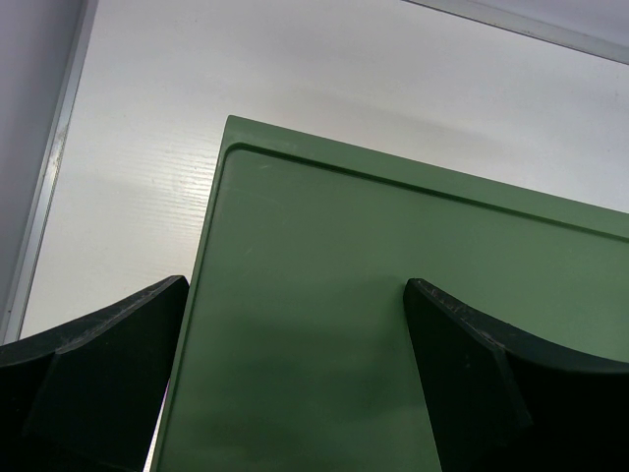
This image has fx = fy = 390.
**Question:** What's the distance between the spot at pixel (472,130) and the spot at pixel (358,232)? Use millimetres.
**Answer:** Around 326 mm.

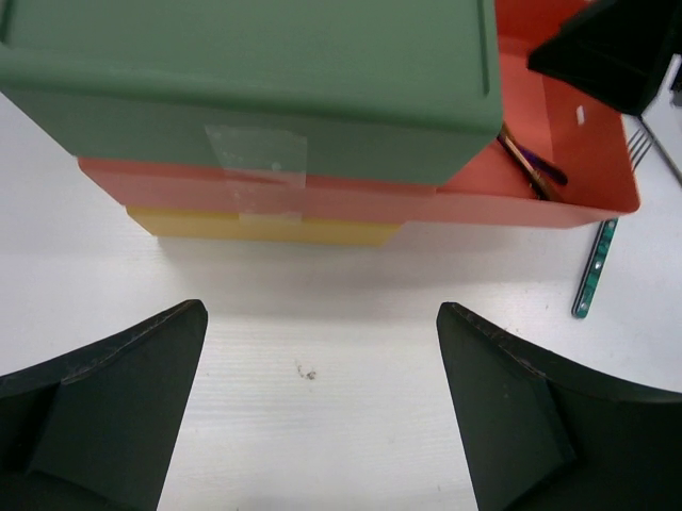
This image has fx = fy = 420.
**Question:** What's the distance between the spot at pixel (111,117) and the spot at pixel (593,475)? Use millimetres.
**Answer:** Around 189 mm.

